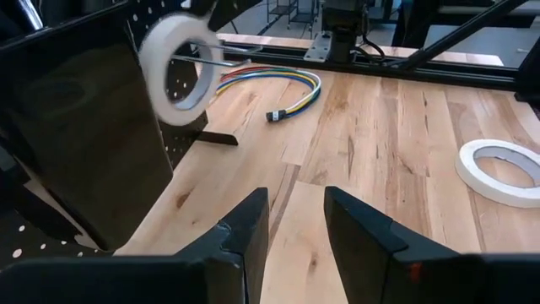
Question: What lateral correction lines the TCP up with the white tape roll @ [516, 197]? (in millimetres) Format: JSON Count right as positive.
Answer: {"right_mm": 289}

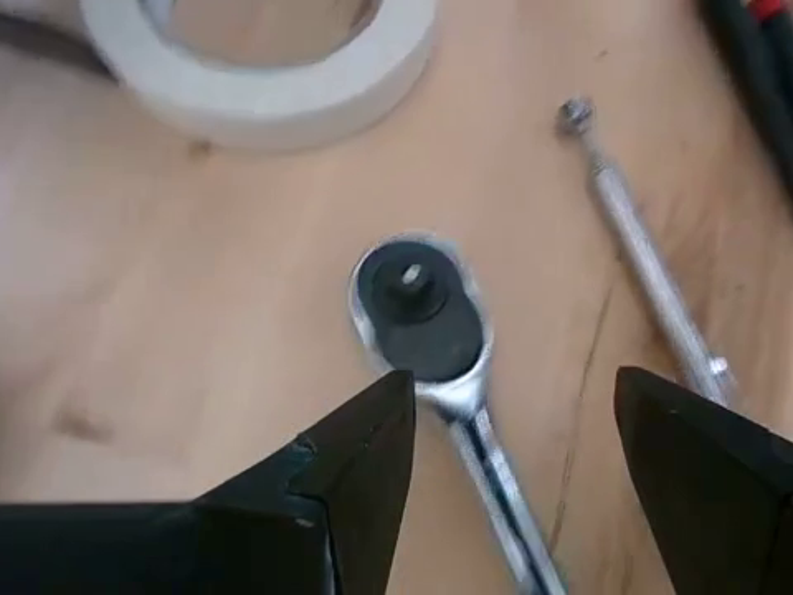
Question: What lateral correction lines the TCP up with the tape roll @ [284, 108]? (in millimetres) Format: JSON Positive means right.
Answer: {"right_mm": -66}

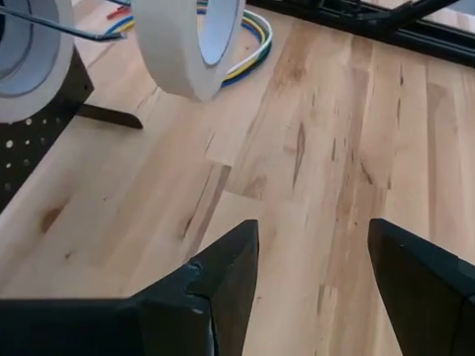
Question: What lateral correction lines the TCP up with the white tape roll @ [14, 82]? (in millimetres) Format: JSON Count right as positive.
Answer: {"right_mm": -191}

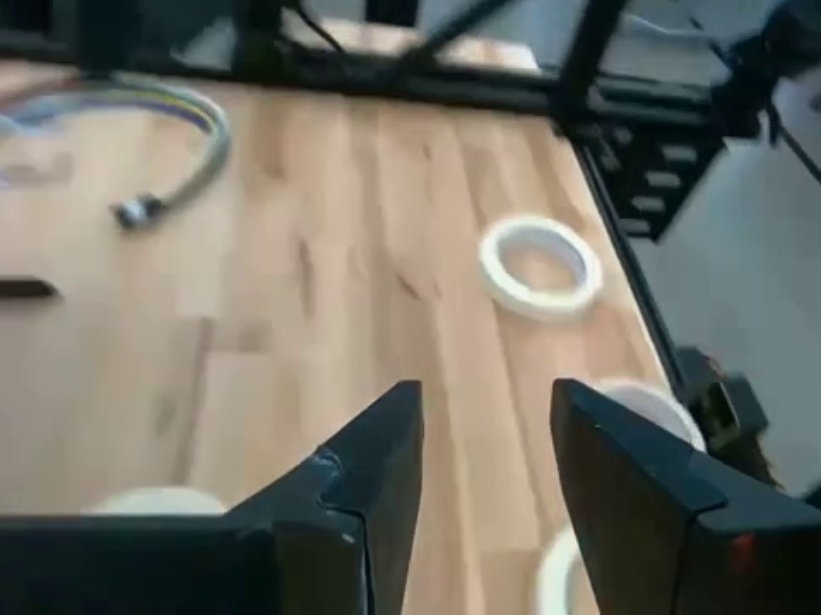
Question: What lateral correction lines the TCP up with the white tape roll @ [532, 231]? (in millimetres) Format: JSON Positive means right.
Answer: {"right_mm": 76}

